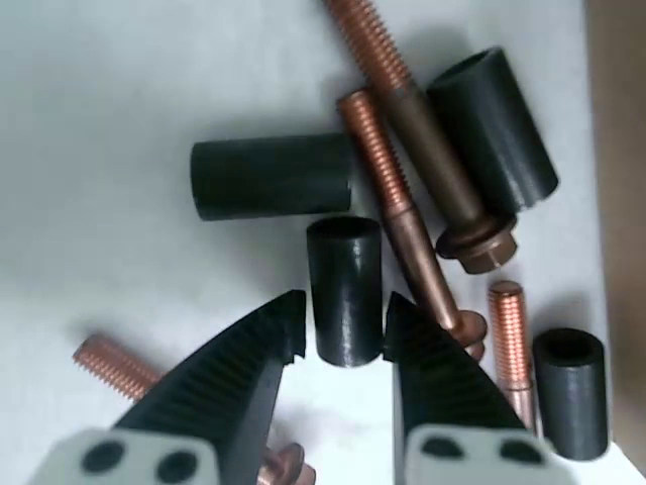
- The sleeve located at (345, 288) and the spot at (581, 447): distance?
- Best guess: 0.083 meters.
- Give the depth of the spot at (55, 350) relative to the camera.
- Maybe 0.122 meters.
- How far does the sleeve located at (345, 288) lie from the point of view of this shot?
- Close to 0.105 meters.
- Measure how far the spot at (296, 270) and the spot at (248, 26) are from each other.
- Looks like 0.059 meters.
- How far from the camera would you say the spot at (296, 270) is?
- About 0.121 meters from the camera.
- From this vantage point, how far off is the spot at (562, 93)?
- It's 0.111 meters away.
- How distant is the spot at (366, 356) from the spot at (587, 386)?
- Just about 0.059 meters.
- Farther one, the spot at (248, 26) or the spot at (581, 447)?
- That's the spot at (581, 447).
